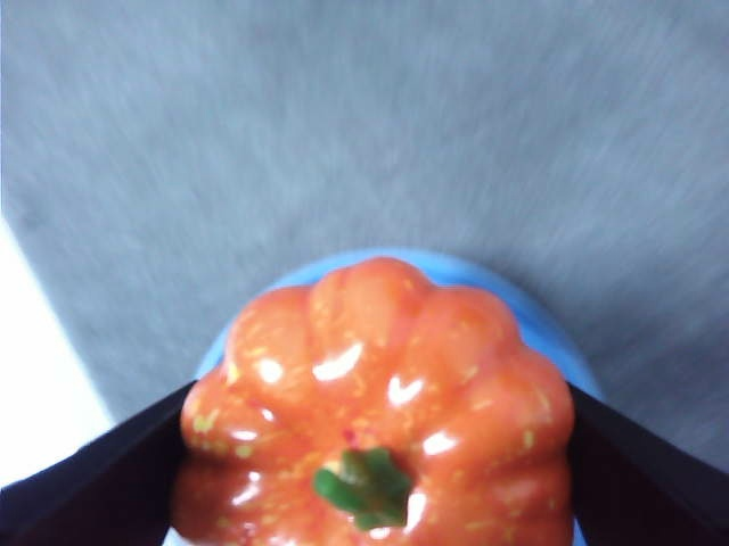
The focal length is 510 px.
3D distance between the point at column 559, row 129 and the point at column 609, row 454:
17 cm
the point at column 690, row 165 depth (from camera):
22 cm
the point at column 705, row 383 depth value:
21 cm
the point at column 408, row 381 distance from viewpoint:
8 cm
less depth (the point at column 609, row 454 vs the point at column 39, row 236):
the point at column 609, row 454
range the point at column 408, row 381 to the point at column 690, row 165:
20 cm
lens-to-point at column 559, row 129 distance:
23 cm
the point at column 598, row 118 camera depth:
23 cm
